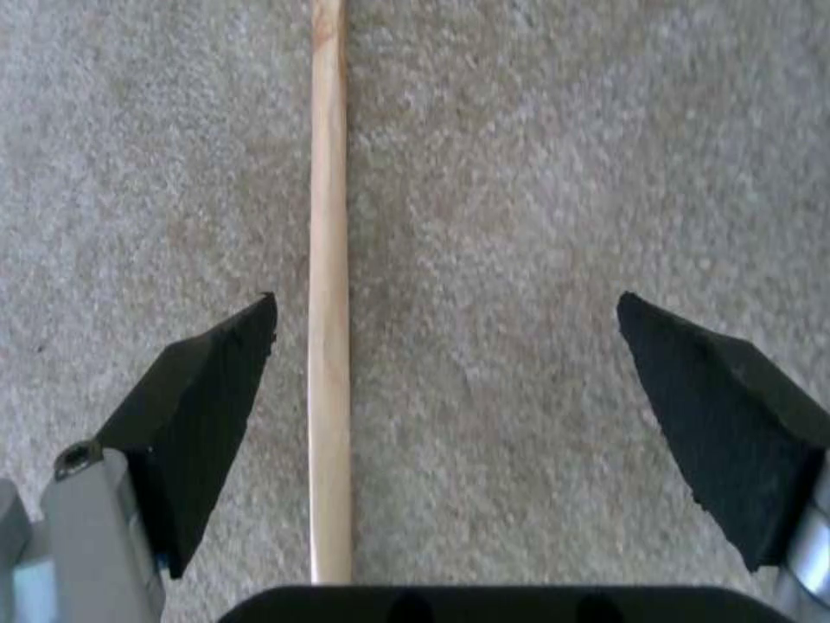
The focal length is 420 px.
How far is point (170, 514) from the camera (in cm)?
7.5
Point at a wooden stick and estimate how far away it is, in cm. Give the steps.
Location: (330, 346)
Opposite edges: (309, 291), (347, 291)
Apparent span = 347 - 309 = 38 px
True span ≈ 1.5 cm
Distance from the camera = focal length × true span / apparent span = 420 × 1.5 / 38 = 16.6 cm
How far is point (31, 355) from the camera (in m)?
0.235
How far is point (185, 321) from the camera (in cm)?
19.8
